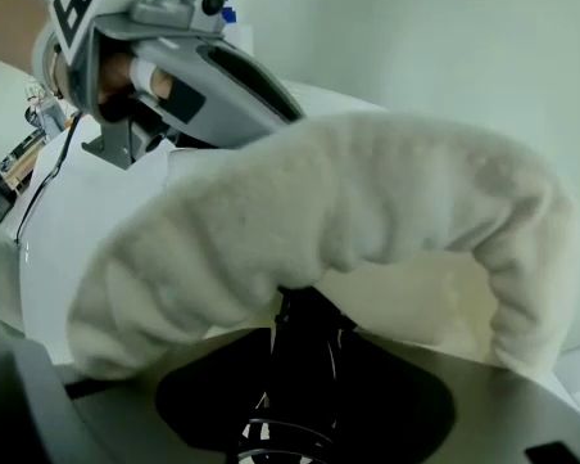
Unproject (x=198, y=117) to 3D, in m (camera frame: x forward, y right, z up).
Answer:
(0.085, -0.046, 0.056)

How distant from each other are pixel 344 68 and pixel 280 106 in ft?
1.201

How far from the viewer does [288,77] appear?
42.7 centimetres

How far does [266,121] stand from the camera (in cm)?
9.0

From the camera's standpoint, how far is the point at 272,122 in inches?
3.68

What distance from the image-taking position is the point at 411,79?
26.6 cm

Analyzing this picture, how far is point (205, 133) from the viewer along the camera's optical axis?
93mm

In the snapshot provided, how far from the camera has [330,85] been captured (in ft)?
1.239

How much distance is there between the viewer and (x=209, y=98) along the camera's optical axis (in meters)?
0.077

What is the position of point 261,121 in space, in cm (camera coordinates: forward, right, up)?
(8.8, -1.5, 5.4)

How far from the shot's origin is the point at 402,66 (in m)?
0.260

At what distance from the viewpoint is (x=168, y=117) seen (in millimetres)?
86

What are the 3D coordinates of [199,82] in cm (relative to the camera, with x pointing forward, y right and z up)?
(7.3, -4.2, 6.7)
